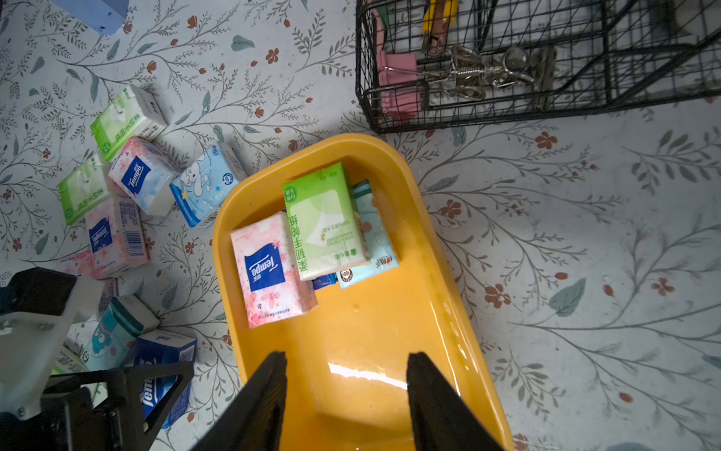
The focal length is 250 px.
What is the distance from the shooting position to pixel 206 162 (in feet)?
0.87

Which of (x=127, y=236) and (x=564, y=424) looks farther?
(x=127, y=236)

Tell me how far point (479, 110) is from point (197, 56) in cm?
33.7

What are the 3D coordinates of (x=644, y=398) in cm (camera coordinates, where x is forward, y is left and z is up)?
(18.7, -21.8, -12.2)

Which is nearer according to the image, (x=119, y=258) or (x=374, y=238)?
(x=374, y=238)

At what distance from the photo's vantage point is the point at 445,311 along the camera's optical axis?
20.8cm

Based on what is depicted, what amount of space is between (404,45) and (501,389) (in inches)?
11.95

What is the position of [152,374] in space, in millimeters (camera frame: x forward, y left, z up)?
(209, 162, -119)

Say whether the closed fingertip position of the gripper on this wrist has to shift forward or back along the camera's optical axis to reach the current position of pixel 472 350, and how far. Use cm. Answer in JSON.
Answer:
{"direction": "forward", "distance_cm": 6.0}

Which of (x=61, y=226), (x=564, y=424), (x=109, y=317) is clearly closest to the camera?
(x=564, y=424)

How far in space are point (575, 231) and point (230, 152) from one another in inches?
13.08

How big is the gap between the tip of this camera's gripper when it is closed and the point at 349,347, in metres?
0.15

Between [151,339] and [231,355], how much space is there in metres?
0.09

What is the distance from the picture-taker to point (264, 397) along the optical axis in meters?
0.07

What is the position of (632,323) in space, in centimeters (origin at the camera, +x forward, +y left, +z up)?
(19.2, -21.6, -7.3)

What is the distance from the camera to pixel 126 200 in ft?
1.01

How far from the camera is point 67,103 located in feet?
1.22

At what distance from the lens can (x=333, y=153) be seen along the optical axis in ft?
0.65

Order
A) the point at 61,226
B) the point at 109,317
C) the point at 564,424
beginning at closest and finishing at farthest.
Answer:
the point at 564,424 < the point at 109,317 < the point at 61,226

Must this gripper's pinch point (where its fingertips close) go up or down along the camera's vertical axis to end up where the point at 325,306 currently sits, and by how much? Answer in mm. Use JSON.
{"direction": "down", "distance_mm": 27}

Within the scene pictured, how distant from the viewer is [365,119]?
10.16 inches

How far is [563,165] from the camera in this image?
0.695 feet

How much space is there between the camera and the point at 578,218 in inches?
8.12

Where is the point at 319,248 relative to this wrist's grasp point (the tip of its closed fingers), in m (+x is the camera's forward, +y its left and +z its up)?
(0.094, 0.023, 0.031)

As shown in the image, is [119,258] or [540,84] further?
[119,258]

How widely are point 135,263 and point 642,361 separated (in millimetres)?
483

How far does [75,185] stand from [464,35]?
0.46 metres
